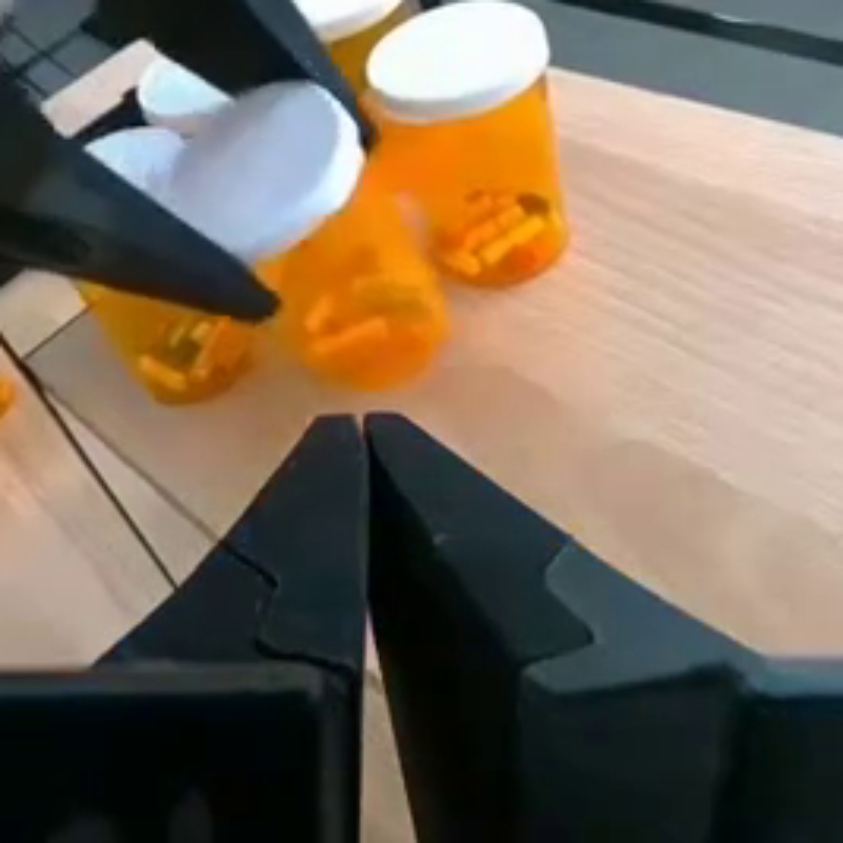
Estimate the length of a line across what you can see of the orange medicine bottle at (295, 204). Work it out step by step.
Actual size ≈ 8.3 cm
Edges: (219, 116), (430, 360)
Size in the image = √((430 - 219)² + (360 - 116)²) = 323 px
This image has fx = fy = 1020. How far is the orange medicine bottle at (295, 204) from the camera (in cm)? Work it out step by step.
Distance = focal length · actual size / size in the image = 1020 · 8.3 / 323 = 26.2 cm
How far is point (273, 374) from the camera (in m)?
0.28
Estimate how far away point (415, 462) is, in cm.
9.0
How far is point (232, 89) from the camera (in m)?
0.25
